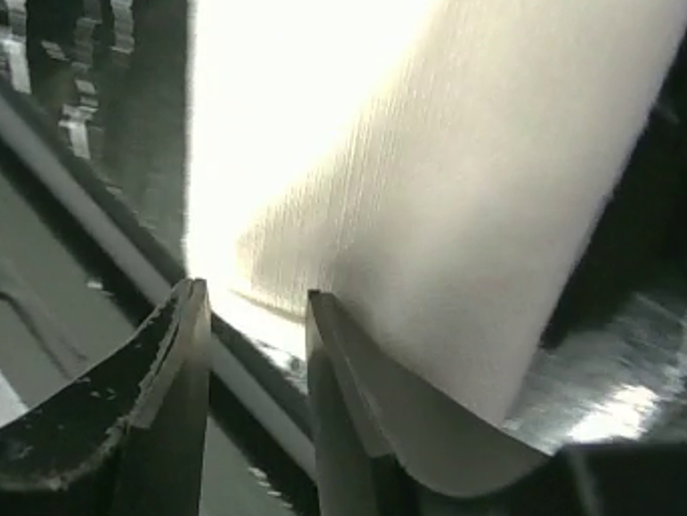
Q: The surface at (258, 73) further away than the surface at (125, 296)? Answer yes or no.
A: No.
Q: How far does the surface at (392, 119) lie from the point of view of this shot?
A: 14.0 centimeters.
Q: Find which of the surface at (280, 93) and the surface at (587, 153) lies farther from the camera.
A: The surface at (280, 93).
